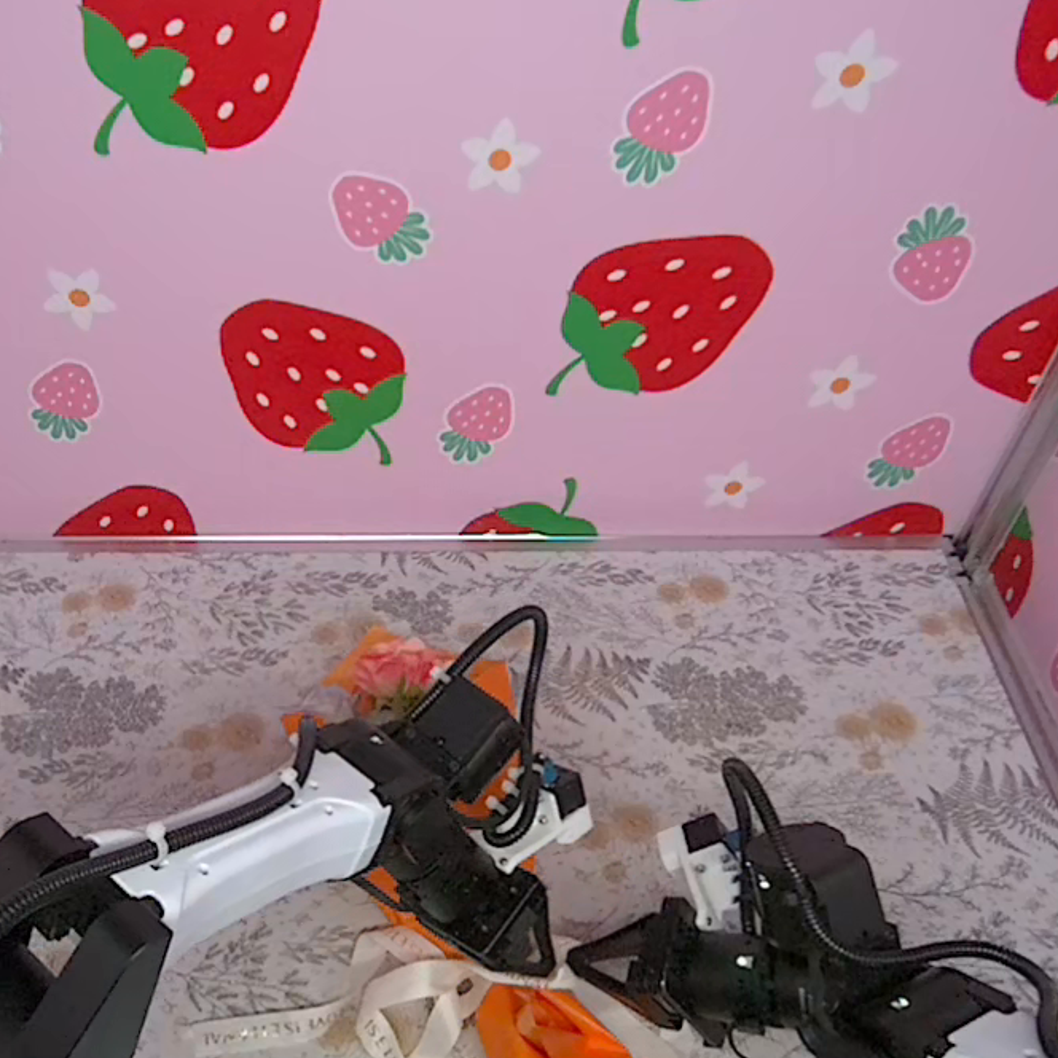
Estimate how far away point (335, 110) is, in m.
0.934
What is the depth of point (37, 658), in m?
1.151
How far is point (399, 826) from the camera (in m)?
0.667
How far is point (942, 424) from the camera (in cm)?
117.0
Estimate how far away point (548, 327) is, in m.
1.090
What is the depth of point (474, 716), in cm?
75.0
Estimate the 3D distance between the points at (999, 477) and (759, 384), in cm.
29.7
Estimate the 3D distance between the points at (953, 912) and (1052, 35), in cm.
69.6
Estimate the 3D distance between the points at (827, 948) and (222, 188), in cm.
73.7
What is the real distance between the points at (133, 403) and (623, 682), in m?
0.555
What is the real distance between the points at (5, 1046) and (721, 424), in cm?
92.7
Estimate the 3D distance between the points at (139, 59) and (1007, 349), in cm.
83.4
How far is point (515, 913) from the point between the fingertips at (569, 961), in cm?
9.7
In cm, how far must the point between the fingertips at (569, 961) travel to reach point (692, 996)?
10.8
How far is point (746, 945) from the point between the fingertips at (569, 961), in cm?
13.9
